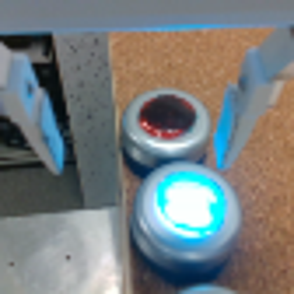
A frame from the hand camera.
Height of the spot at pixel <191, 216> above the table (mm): 43
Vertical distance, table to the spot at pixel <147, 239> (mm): 34
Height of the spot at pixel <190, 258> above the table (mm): 33
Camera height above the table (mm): 233
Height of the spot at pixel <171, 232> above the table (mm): 41
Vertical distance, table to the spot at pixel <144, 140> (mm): 37
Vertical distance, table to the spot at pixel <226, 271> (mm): 0
